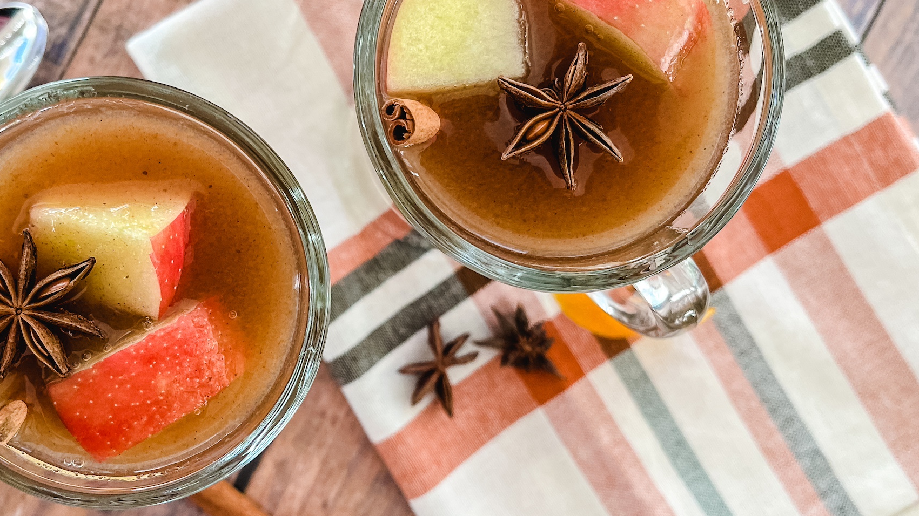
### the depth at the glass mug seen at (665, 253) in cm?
~27.3 centimeters

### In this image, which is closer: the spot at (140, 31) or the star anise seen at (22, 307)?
the star anise seen at (22, 307)

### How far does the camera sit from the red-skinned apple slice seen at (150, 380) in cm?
~25.2 centimeters

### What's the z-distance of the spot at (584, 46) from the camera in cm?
~26.6 centimeters

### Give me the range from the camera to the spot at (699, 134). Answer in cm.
~27.4 centimeters

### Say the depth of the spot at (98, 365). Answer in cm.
~25.2 centimeters

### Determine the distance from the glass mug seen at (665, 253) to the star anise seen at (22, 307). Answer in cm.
~14.5 centimeters

